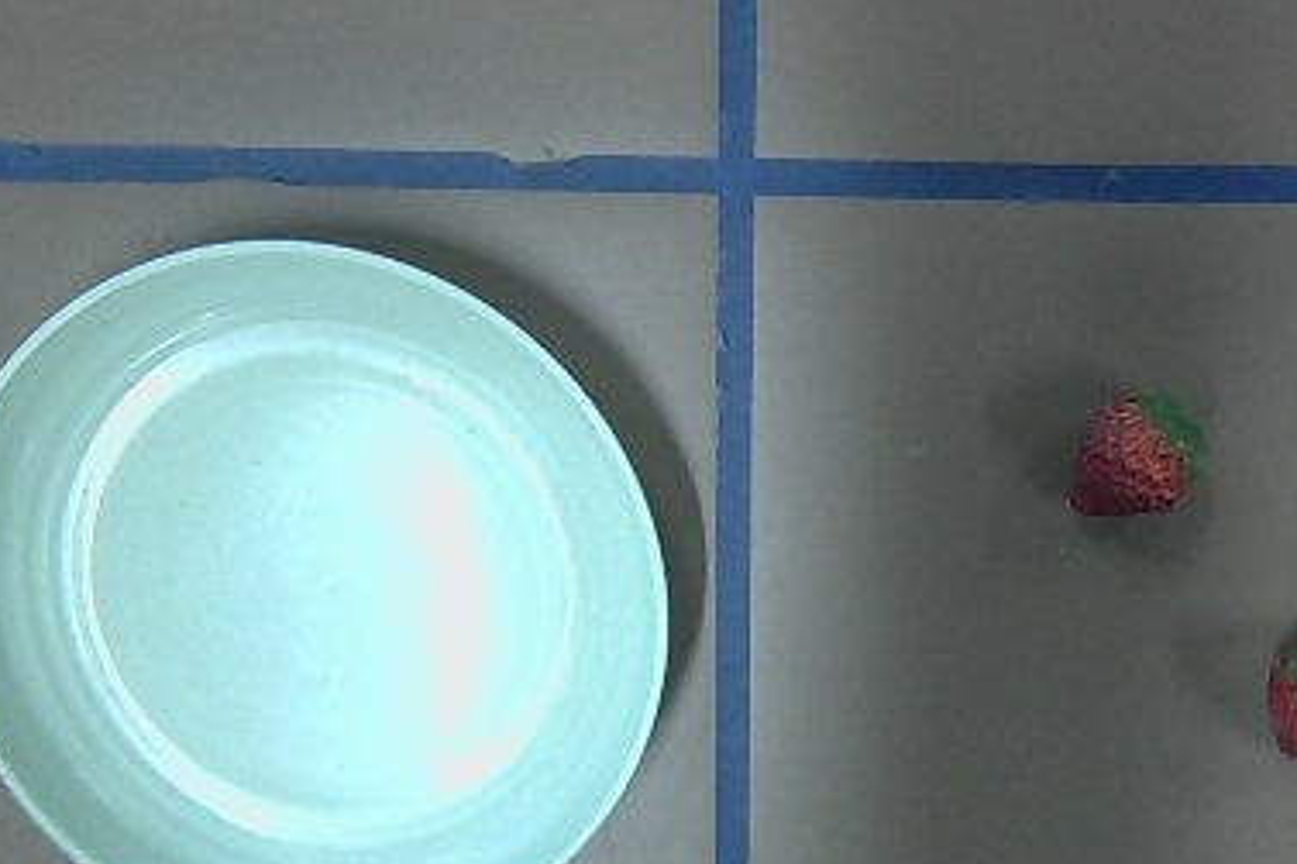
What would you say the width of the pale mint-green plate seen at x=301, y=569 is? I'd estimate 20.0 cm.
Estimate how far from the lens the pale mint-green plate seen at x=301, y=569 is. That's 45.4 cm.
